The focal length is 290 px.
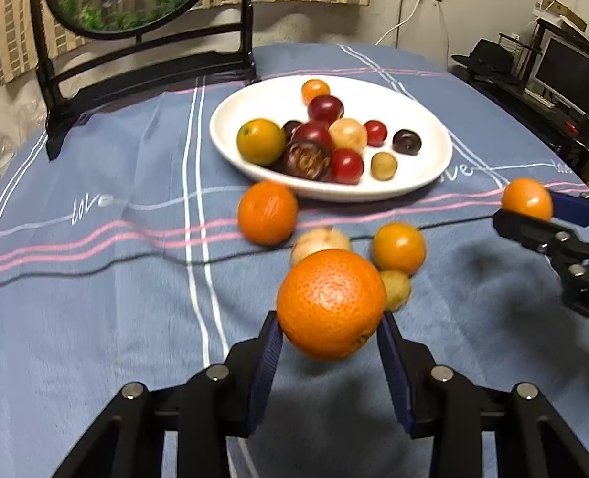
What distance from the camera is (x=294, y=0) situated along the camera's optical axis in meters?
0.77

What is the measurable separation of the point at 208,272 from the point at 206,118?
0.24 meters

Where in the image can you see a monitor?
[572, 71]

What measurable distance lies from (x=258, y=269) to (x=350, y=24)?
1134 millimetres

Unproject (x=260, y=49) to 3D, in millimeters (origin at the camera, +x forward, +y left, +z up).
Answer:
(531, 83, 403)

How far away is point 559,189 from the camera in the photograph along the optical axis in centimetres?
25.9

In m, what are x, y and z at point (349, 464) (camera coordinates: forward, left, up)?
(0.120, -0.025, -0.121)

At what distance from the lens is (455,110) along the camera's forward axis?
1.201ft

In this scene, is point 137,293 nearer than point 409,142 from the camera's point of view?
Yes

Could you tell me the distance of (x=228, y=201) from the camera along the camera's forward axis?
24.3 cm

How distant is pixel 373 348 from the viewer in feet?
0.55

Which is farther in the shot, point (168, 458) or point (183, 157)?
point (183, 157)

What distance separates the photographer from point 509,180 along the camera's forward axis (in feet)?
0.87

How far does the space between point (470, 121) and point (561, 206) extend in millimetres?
284

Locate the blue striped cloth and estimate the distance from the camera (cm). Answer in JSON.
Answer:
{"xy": [90, 274], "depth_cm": 19.6}

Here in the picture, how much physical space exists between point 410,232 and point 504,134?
12.46 inches

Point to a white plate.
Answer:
[424, 174]

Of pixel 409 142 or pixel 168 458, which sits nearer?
pixel 168 458

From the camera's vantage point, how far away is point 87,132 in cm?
34.7

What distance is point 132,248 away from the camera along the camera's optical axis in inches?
7.82
